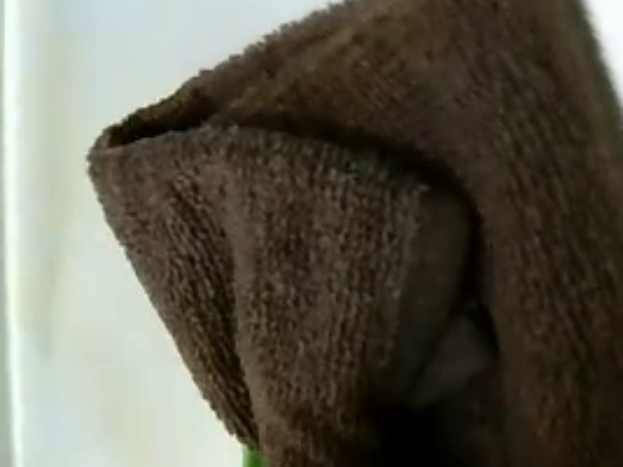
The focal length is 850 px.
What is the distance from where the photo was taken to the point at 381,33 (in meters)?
0.10

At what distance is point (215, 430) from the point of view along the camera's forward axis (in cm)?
19.1

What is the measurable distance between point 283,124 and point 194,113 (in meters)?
0.02

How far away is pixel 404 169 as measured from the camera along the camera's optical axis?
10.6cm

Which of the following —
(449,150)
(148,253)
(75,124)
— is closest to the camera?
(449,150)

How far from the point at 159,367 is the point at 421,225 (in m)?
0.11

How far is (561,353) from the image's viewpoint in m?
0.11

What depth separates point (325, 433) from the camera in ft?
0.38

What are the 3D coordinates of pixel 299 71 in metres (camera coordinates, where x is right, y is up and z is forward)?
(-0.001, 0.021, 0.111)

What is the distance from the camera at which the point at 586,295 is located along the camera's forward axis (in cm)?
10.6

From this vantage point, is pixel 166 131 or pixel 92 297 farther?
pixel 92 297

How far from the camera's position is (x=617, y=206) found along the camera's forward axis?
10.5cm

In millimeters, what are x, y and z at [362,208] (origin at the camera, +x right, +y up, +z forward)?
(6, 3, 105)

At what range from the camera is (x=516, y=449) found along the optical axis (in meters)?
0.12

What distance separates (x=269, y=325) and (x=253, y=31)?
0.167 feet

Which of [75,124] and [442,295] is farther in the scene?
[75,124]

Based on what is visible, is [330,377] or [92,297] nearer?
[330,377]

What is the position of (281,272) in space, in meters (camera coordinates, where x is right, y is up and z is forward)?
(-0.004, -0.005, 0.114)

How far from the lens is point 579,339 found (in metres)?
0.11

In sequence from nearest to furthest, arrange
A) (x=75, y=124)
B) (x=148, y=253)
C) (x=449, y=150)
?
(x=449, y=150) < (x=148, y=253) < (x=75, y=124)

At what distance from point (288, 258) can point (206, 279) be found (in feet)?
0.06
